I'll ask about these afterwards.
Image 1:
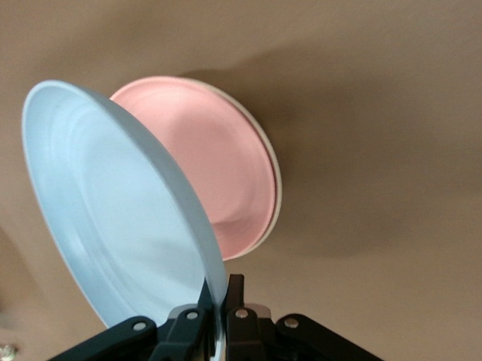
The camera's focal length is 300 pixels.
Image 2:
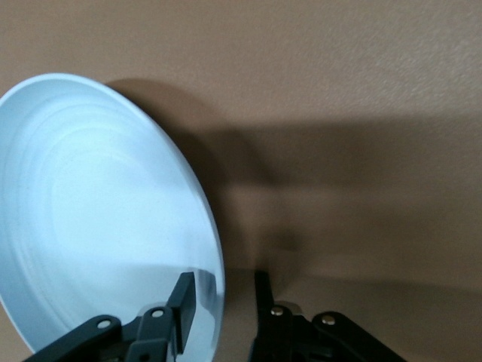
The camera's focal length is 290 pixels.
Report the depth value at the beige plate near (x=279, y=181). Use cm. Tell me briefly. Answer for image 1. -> Looks like 26.3 cm.
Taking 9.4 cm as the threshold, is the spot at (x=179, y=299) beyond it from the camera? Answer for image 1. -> yes
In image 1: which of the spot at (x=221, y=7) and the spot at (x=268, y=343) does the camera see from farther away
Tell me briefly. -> Probably the spot at (x=221, y=7).
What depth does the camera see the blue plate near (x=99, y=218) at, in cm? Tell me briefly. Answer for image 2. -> Looks like 19.4 cm.
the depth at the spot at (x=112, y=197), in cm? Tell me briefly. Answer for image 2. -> Somewhere near 18.6 cm.
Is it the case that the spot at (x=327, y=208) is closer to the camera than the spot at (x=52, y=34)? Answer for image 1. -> yes
